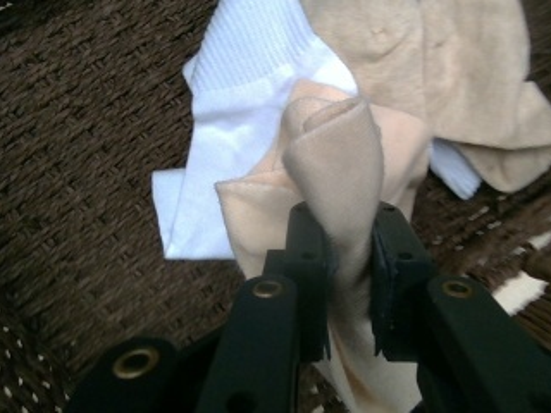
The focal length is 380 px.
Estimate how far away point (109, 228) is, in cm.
20.5
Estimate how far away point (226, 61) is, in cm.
18.8
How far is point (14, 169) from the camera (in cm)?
19.6
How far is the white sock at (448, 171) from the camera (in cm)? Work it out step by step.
Real size: about 1.8 cm
Endpoints: (441, 179), (463, 157)
Size in the image = sqrt((463 - 441)^2 + (179 - 157)^2) = 31 px
Depth = focal length * real size / size in the image = 380 * 1.8 / 31 = 22.1 cm
